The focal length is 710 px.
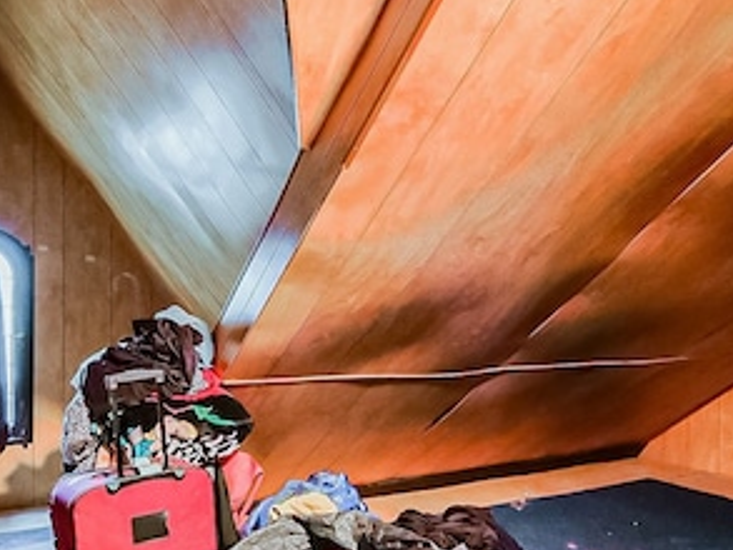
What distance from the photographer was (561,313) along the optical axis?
322cm

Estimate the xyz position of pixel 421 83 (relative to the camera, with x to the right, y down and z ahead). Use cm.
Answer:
(13, -48, 183)

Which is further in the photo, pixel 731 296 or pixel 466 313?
pixel 731 296

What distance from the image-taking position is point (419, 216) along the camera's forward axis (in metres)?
2.30

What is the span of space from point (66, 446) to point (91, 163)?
2.12 metres

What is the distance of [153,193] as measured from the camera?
3209mm

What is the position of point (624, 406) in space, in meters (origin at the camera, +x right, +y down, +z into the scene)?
(1.50, 0.78, 4.33)

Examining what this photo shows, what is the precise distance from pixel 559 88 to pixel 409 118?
1.49 ft

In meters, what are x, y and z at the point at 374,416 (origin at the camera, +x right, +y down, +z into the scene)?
(0.02, 0.68, 3.39)

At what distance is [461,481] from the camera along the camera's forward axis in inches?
164

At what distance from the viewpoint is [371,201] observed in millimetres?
2147

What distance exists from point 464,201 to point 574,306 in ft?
3.66

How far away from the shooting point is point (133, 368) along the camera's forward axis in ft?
7.02

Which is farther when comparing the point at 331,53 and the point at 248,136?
the point at 248,136

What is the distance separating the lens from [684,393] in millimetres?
4413

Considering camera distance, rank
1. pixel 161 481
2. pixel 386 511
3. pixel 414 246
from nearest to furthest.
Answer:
pixel 161 481 → pixel 414 246 → pixel 386 511

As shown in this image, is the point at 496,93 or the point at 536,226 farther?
the point at 536,226

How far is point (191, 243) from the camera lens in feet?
10.3

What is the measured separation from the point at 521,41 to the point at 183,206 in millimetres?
1640

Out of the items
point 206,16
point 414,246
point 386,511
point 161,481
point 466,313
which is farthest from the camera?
point 386,511

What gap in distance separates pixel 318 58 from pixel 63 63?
1.78 m

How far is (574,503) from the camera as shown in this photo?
3.76 metres

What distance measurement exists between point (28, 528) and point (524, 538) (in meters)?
2.37
